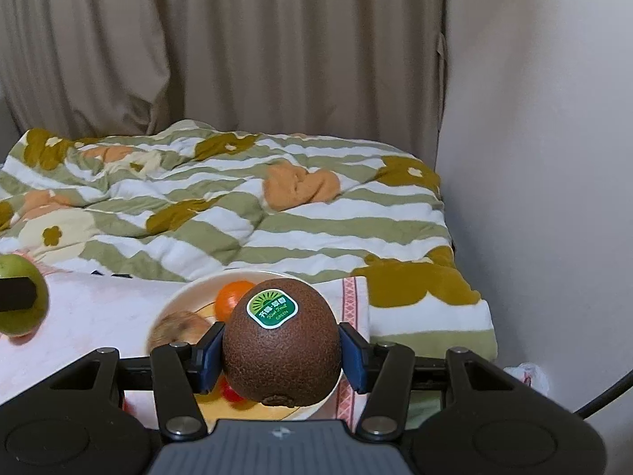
Question: Using depth, how far is the bowl located at (197, 296) from the brown kiwi located at (289, 365)?
(A) 28.2cm
(B) 58.4cm
(C) 40.6cm
Answer: (A) 28.2cm

Question: Set the gripper width for the brown kiwi located at (289, 365): how wide is it?
(A) 8.5cm
(B) 4.3cm
Answer: (B) 4.3cm

Question: closer to camera: the brown kiwi located at (289, 365) or the bowl located at (197, 296)?
(A) the bowl
(B) the brown kiwi
Answer: (B) the brown kiwi

